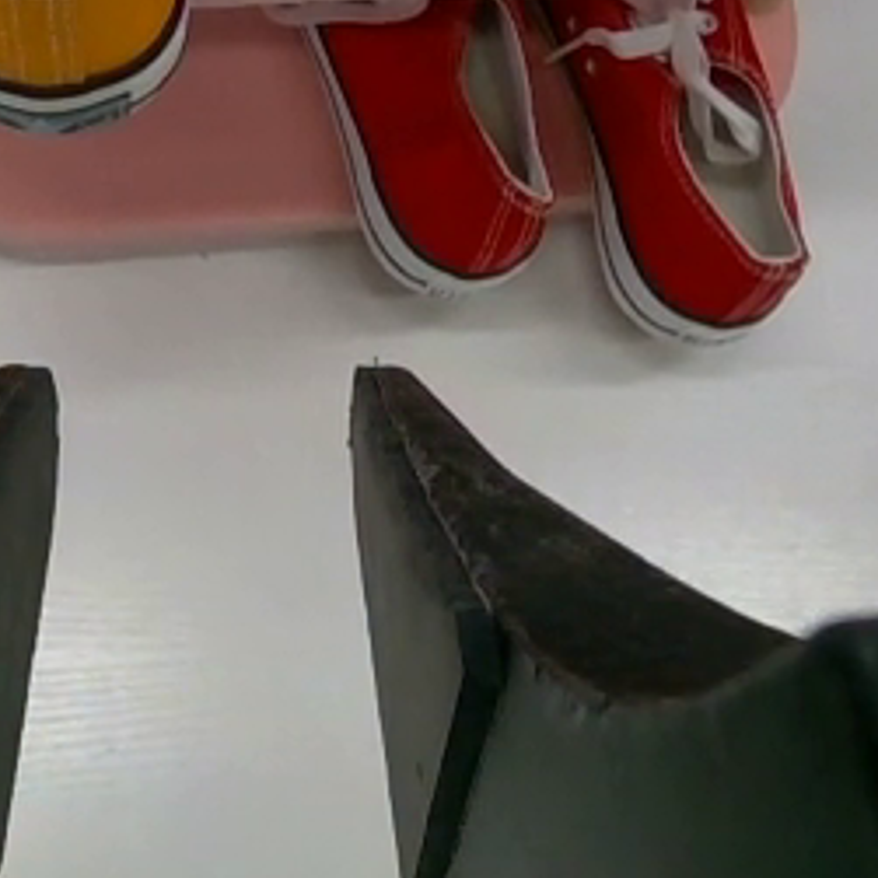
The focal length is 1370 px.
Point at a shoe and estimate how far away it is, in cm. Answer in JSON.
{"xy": [701, 232], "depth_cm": 46.2}
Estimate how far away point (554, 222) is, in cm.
55.6
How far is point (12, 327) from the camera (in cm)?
51.8
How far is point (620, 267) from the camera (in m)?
0.500
